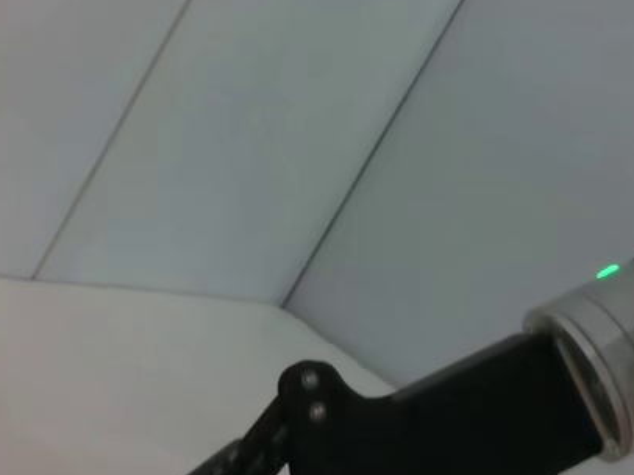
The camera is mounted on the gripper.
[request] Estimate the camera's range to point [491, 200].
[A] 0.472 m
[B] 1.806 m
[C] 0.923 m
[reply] [C]
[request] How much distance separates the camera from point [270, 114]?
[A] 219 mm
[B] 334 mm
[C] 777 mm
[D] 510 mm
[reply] [C]
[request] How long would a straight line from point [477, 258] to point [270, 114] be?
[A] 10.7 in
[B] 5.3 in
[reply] [A]
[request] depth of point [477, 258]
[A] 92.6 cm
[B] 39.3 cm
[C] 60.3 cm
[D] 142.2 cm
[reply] [A]
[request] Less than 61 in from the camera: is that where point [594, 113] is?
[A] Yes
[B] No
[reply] [A]
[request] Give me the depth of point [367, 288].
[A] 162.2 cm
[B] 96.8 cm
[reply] [B]
